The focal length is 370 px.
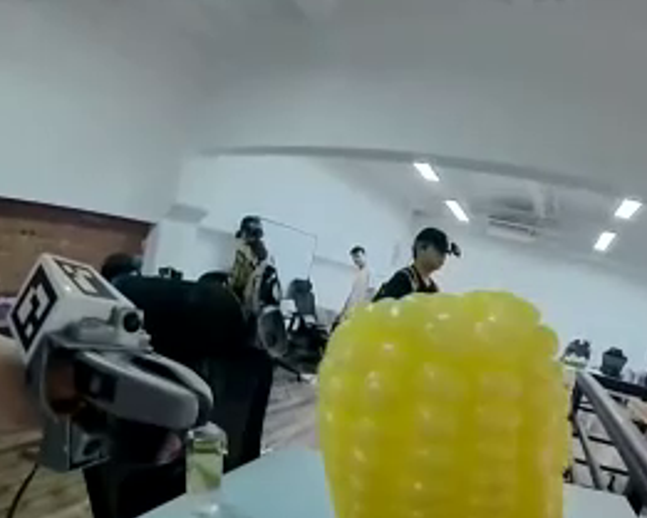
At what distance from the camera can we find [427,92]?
8.030 feet

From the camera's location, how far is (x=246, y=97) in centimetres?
329.2

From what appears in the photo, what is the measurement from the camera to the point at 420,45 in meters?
2.51

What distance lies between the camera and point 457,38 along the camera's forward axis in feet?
7.80

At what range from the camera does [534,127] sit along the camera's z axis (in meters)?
2.07

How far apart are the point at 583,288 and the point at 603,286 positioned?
1.179 ft

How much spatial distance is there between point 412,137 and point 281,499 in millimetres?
2282

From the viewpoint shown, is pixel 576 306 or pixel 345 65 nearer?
pixel 345 65

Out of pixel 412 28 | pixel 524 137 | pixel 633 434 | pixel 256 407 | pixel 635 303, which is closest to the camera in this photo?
pixel 633 434

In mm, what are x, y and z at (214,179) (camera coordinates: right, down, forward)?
(-1032, -753, 3813)

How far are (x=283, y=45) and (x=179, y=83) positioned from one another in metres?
0.98

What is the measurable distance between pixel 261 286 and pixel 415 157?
5.375ft

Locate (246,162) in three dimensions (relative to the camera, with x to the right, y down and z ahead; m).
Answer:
(-0.795, -0.985, 4.127)

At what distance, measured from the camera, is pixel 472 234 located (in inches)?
255.88

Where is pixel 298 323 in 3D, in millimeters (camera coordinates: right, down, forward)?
(-293, 714, 4362)

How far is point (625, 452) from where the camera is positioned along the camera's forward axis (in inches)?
23.59

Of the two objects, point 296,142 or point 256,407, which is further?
point 296,142

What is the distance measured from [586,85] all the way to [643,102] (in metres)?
0.37

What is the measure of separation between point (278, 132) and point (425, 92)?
3.766 ft

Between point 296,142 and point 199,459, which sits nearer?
point 199,459

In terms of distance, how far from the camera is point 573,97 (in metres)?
1.96

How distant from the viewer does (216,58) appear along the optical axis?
358.5 centimetres

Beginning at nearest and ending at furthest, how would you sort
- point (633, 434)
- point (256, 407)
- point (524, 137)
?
point (633, 434) < point (256, 407) < point (524, 137)
